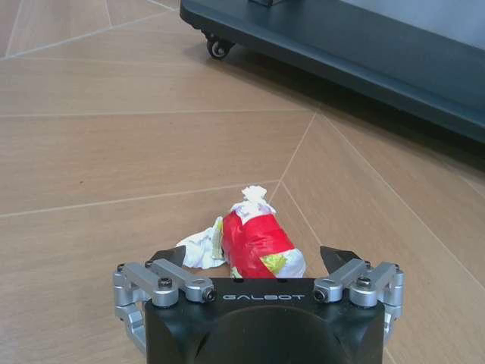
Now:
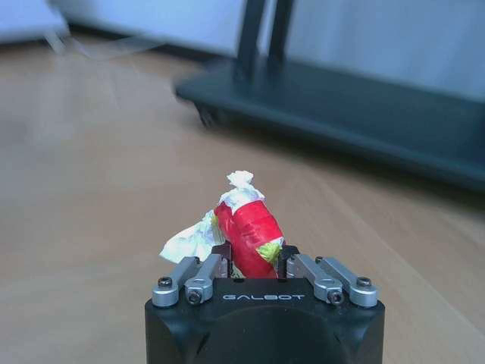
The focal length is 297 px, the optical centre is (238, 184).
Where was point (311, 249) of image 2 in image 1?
[329, 206]
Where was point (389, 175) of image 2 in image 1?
[411, 131]
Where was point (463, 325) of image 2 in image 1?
[483, 295]
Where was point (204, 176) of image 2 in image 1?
[210, 113]
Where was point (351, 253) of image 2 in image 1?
[370, 211]
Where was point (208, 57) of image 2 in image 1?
out of view
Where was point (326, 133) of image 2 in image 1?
[355, 73]
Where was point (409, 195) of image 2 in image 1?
[432, 154]
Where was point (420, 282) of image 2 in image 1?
[441, 247]
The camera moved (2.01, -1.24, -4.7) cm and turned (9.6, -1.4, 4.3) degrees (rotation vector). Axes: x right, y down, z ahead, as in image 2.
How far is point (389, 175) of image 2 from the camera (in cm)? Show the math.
Match in image 1: (411, 131)
Lens distortion: small
With the camera's turn undone = (411, 131) rotated by (-9.6, 1.4, -4.3) degrees = (415, 168)
Parallax in x = 415 - 389 = 26 px
Pixels from centre = 415 - 238 = 177 px
Depth = (focal length * move right - pixels from centre * move ahead) / parallax = (297 * 2.01 - 177 * (-4.7)) / 26 = (596.97 - (-831.9)) / 26 = 1428.87 / 26 = 55.0 cm
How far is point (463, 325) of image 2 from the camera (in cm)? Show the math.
Match in image 1: (483, 295)
Lens distortion: small
With the camera's turn undone = (483, 295) rotated by (-9.6, 1.4, -4.3) degrees = (526, 338)
Parallax in x = 526 - 463 = 63 px
Pixels from centre = 526 - 238 = 288 px
Depth = (focal length * move right - pixels from centre * move ahead) / parallax = (297 * 2.01 - 288 * (-4.7)) / 63 = (596.97 - (-1353.6)) / 63 = 1950.57 / 63 = 31.0 cm
